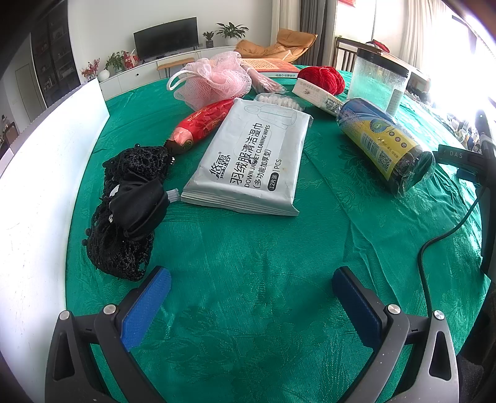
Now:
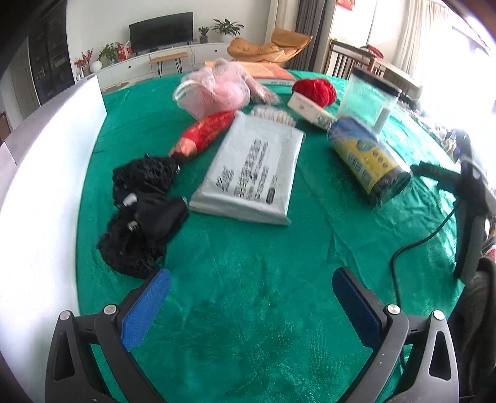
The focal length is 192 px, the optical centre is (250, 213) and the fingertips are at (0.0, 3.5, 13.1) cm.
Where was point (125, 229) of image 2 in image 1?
[106, 221]
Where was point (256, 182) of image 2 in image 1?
[256, 167]
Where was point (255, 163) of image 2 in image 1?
[255, 147]
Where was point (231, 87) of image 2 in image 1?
[229, 74]
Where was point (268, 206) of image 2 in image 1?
[270, 194]
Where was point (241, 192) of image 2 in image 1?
[239, 178]
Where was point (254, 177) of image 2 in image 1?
[253, 161]
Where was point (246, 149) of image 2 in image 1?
[245, 133]
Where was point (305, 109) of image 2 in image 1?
[311, 94]
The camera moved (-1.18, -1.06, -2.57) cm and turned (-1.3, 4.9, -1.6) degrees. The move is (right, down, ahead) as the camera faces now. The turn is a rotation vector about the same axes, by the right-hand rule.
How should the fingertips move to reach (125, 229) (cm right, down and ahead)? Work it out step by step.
In image 1: (106, 221)
Lens distortion: too large to triangulate
Estimated depth ≈ 11.2 cm
Right of the camera ≈ -8.7 cm
Down from the camera ≈ 1.1 cm
Offset = (right, down, depth) − fingertips = (-8.7, 1.1, 11.2) − (0.0, 3.5, 13.1) = (-8.7, -2.4, -1.9) cm
Is that point where the fingertips would close? no
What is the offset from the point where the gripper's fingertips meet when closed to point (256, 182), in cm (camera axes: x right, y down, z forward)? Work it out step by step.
In image 1: (256, 167)
Lens distortion: small
With the camera's turn undone = (256, 167) rotated by (1.3, -4.9, 1.6) degrees = (241, 162)
Disparity in y = 162 − 182 = -20 px
Pixels from centre = 162 − 213 = -51 px
Depth = (focal length × move down − pixels from centre × move ahead) ÷ disparity = (192 × (-1.06) − (-51) × (-2.57)) ÷ (-20) = (-203.52 − 131.07) ÷ (-20) = -334.59 ÷ (-20) = 16.7 cm
Right of the camera = (x − centre x) × depth ÷ focal length = (256 − 250) × 16.7 ÷ 192 = 0.5 cm
Down from the camera = (y − centre y) × depth ÷ focal length = (182 − 213) × 16.7 ÷ 192 = -2.7 cm
Offset = (right, down, depth) − fingertips = (0.5, -2.7, 16.7) − (0.0, 3.5, 13.1) = (0.5, -6.2, 3.6) cm
Is that point where the fingertips would close? no
